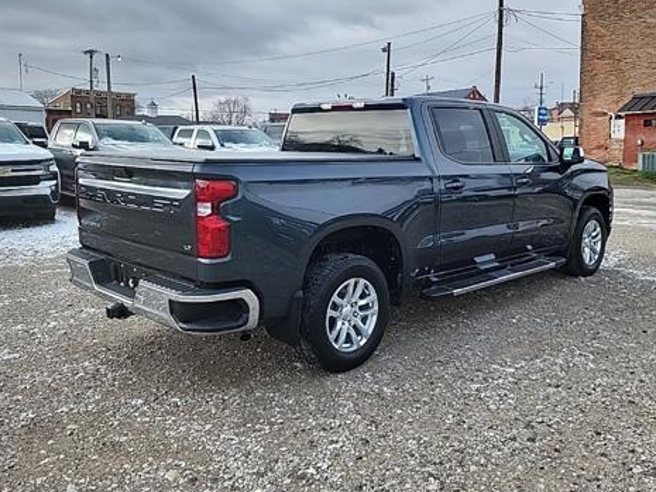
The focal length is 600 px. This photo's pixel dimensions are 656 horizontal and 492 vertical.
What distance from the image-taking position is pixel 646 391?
11.9 ft

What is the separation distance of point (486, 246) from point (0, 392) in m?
3.57

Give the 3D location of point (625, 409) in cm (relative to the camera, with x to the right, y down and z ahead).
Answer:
(168, 92, 339)

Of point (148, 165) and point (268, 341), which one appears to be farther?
point (268, 341)

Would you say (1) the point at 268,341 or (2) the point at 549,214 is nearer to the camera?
(1) the point at 268,341

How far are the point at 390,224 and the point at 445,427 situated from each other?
1407mm

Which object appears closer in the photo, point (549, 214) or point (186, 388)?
point (186, 388)

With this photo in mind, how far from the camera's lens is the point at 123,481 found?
282 cm

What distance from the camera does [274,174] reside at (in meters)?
3.45

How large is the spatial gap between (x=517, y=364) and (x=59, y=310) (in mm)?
3819

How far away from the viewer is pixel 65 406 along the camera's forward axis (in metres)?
3.57

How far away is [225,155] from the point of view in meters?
3.51

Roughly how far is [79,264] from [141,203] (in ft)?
2.74

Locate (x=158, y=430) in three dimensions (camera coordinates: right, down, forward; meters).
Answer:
(-0.89, 0.97, 3.29)

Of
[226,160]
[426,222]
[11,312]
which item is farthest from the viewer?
[11,312]

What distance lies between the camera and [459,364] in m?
4.09

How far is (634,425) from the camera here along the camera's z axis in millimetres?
3217

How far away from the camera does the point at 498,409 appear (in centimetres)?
343

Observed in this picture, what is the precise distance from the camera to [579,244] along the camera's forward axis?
6.14 m

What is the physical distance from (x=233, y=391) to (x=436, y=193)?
1.98 m

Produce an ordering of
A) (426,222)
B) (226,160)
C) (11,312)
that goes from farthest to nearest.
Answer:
(11,312) > (426,222) > (226,160)

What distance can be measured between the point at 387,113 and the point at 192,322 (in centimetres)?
227

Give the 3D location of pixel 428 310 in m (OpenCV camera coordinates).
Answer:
(0.88, 0.56, 5.27)
